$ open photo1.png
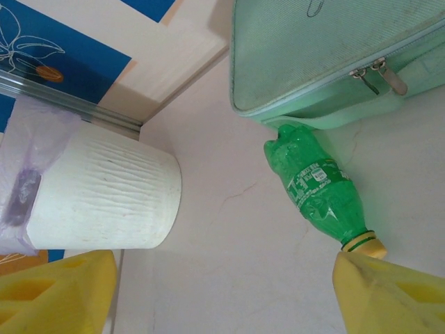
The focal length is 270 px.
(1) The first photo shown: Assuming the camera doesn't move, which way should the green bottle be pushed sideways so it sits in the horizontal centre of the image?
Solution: Left.
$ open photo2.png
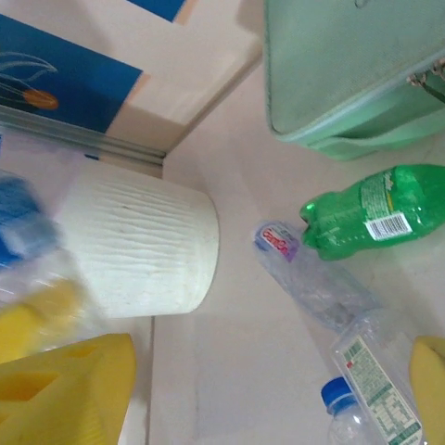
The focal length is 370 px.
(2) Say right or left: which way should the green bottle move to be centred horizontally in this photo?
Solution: Left.
